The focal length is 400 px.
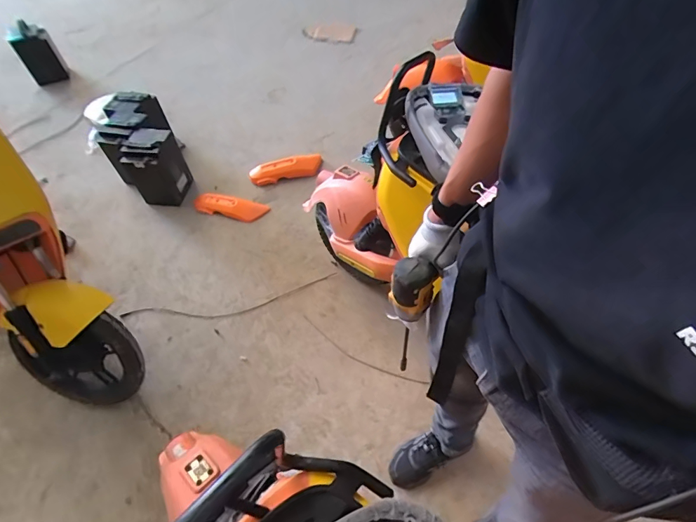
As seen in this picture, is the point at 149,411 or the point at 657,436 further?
the point at 149,411

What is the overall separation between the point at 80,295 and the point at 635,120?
1.24m

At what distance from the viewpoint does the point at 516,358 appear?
0.40 metres

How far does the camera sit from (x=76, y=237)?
174.8cm

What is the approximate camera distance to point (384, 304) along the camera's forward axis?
1480 millimetres

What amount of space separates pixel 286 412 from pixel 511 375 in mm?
956

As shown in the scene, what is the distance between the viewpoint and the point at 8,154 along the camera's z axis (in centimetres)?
97.7

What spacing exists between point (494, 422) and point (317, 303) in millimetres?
686

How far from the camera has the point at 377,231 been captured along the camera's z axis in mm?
1199

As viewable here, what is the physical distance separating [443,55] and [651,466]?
5.020 ft

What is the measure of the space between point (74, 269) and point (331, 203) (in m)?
1.09

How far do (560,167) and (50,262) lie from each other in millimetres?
1344

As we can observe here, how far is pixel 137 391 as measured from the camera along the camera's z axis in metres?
1.26

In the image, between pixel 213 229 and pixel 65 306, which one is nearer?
pixel 65 306

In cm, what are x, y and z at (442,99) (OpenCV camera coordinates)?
(23.4, -40.1, 99.0)

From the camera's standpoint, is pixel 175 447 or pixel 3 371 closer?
pixel 175 447

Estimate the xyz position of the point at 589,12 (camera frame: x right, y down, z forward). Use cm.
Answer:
(11.6, -11.9, 19.2)

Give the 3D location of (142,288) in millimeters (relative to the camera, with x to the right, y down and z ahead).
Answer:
(-791, 106, 1533)

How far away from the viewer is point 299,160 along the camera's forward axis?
190.4 centimetres

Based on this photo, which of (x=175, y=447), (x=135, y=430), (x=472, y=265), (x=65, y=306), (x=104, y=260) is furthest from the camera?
(x=104, y=260)

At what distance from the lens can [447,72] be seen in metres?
1.54

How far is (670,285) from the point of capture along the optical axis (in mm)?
201

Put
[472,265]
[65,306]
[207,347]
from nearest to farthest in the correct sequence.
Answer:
[472,265], [65,306], [207,347]
